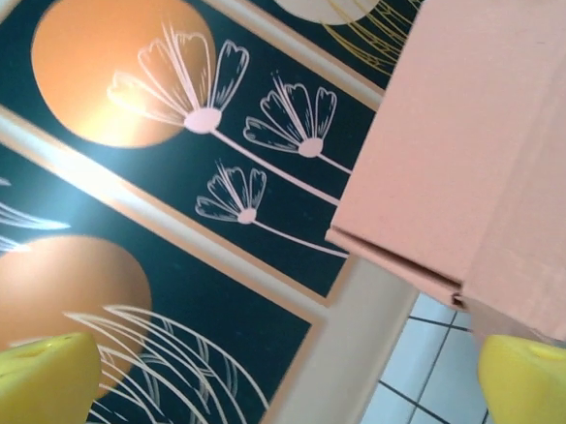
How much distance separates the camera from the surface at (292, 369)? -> 0.550 metres
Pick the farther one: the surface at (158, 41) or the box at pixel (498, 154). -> the surface at (158, 41)
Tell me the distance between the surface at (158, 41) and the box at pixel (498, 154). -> 0.571 metres
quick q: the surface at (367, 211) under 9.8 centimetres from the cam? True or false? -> false
